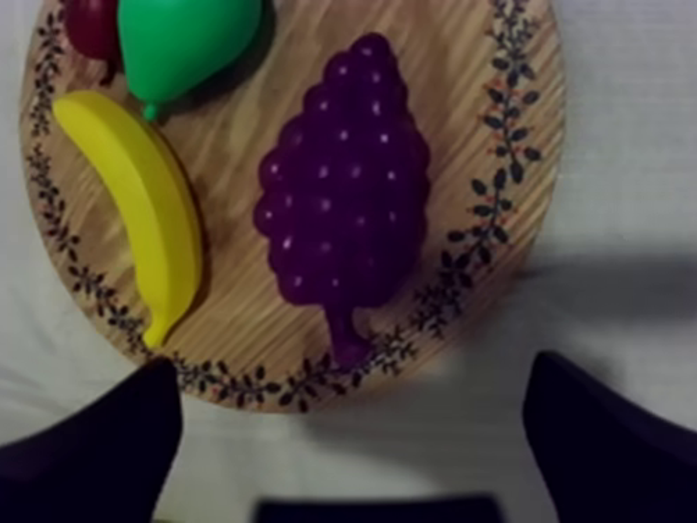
The spot at pixel x=155, y=290 sits 26.8 centimetres from the camera.
Of the spot at pixel x=4, y=67 and the spot at pixel x=546, y=271, the one in front from the camera's view is the spot at pixel x=546, y=271.
Between the spot at pixel x=519, y=391 and the spot at pixel x=546, y=271, the distance is 6.1 centimetres.
From the lens, the spot at pixel x=623, y=27 is about 20.1 centimetres away.
